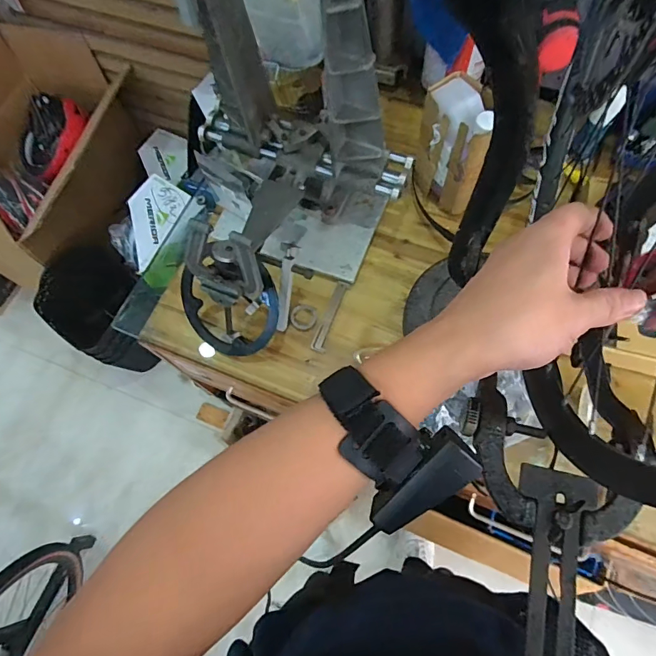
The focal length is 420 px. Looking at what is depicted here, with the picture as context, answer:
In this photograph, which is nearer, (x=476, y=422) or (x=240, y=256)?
(x=476, y=422)

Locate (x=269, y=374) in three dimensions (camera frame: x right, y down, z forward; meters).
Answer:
(-0.101, 0.082, 0.722)

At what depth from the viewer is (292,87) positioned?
0.882 m

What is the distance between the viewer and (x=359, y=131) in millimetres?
641

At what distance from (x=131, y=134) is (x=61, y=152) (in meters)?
0.270

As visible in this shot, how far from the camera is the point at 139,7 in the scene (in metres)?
1.286

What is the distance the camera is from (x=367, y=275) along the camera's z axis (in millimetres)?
759

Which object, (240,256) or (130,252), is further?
(130,252)

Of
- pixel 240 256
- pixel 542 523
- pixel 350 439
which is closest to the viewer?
pixel 350 439

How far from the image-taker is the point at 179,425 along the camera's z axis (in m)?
1.543

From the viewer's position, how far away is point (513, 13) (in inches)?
10.26

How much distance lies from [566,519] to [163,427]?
4.963 ft

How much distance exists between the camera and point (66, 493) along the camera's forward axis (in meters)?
1.518

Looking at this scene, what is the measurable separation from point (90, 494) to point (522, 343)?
1.719 metres

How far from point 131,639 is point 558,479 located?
0.263 meters

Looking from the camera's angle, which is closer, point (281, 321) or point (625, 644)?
point (281, 321)

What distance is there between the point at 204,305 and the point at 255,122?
31.3 centimetres

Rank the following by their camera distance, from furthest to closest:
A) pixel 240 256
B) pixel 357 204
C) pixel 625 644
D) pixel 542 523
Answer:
pixel 625 644, pixel 357 204, pixel 240 256, pixel 542 523

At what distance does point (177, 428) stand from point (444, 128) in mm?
1327

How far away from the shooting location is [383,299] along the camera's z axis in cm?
72.7

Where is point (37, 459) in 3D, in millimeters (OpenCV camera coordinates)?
(-1078, 491, 1568)

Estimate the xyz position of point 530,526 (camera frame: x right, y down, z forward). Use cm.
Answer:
(13.4, 13.0, 26.3)

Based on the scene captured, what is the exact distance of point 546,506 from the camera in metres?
0.267
